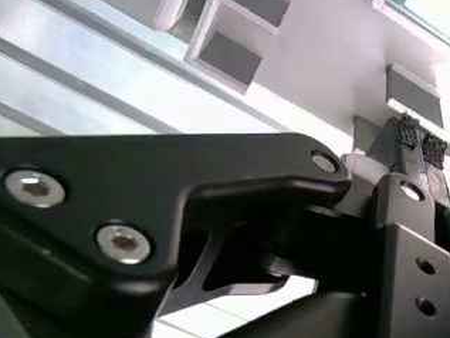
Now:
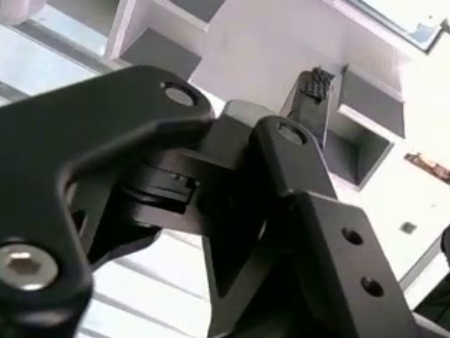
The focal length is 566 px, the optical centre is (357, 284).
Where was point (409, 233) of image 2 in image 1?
hidden
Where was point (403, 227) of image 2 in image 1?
hidden
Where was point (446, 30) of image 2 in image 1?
out of view
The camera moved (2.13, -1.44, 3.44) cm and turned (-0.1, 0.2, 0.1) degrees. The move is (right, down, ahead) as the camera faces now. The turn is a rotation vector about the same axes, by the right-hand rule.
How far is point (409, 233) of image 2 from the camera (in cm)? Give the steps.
Same point in image 1: hidden, so can't triangulate
Depth by eye ≈ 33.9 cm
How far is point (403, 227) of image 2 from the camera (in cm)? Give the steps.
Same point in image 1: hidden, so can't triangulate
Depth by eye ≈ 33.6 cm
